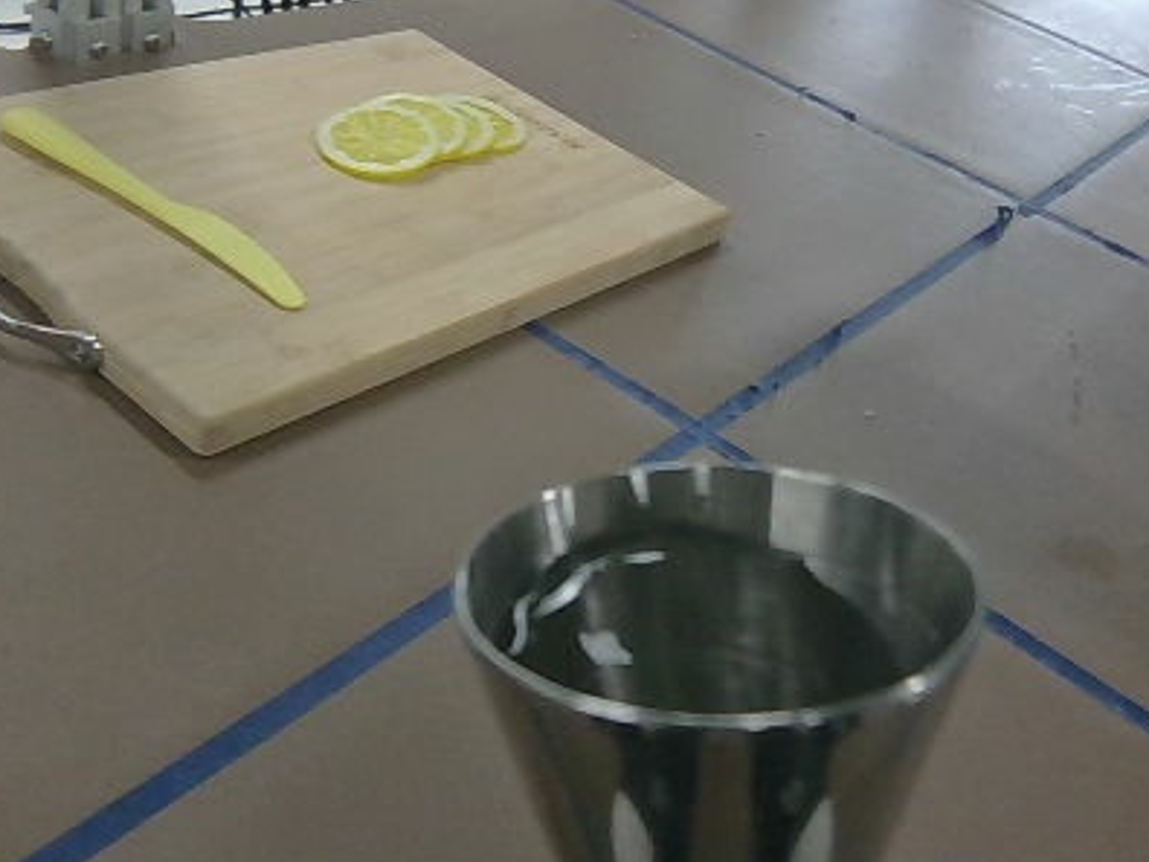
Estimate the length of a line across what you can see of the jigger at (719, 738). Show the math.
Physical span ≈ 4.8 cm
Edges: (509, 738), (929, 738)
Apparent span = 929 − 509 = 420 px
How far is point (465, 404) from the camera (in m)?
0.535
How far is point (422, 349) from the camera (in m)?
0.538
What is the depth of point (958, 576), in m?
0.164
